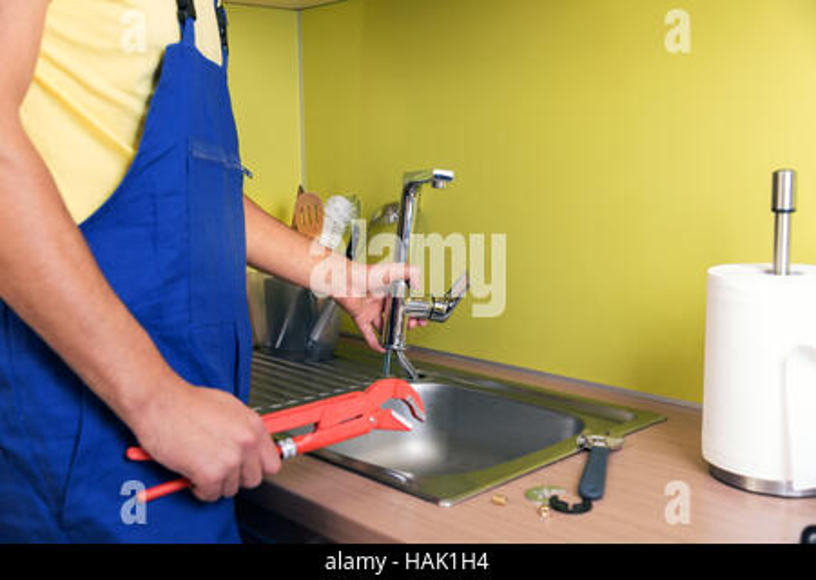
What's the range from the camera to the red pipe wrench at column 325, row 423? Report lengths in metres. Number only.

1.334

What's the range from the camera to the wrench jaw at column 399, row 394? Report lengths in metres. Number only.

1.431

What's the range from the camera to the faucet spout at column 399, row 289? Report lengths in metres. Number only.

1.701

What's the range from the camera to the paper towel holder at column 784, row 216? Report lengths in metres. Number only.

1.362

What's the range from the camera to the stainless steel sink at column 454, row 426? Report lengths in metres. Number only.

1.804

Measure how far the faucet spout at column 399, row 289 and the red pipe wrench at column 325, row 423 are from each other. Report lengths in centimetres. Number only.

40.1

